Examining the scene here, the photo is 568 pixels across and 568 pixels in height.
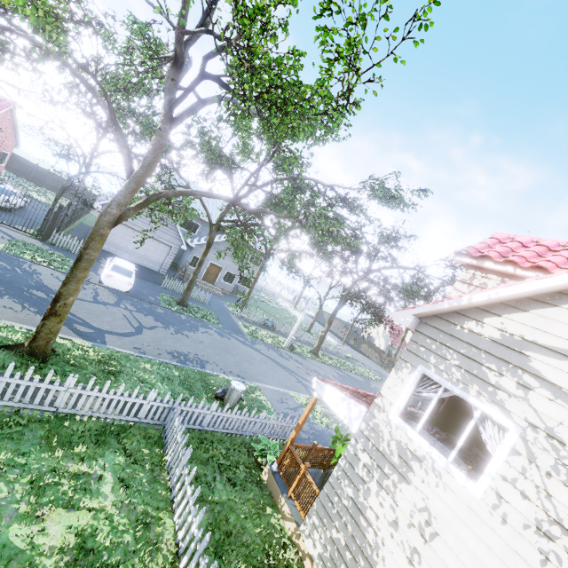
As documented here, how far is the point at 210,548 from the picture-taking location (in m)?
5.95

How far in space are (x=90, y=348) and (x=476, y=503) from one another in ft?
39.6

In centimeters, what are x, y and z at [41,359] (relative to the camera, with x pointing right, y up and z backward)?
(-734, -229, -859)

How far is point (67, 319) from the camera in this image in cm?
1168

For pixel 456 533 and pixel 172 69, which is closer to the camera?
pixel 456 533

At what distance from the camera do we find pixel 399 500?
18.5 feet

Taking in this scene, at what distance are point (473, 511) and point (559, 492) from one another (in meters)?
1.31

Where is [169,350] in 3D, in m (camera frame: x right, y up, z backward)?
(-5.52, -3.18, -13.65)

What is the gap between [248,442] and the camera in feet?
32.9

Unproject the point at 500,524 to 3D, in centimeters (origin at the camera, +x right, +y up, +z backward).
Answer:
(341, -378, -447)

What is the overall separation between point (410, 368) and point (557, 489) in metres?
2.81

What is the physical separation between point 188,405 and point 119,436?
1.89 meters

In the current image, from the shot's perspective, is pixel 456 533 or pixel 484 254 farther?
pixel 484 254

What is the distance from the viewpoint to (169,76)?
8664 millimetres

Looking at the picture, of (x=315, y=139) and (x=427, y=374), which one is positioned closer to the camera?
(x=427, y=374)

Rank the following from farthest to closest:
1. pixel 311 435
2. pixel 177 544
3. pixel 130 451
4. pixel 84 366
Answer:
pixel 311 435
pixel 84 366
pixel 130 451
pixel 177 544

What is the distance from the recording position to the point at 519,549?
4215 mm

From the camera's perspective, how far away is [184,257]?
3050 centimetres

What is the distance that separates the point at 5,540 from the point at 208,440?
506 cm

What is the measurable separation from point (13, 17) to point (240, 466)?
22.5 m

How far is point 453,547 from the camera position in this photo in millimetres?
4773

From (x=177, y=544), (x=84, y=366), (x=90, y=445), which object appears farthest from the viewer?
(x=84, y=366)

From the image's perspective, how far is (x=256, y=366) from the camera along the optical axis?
17375 millimetres
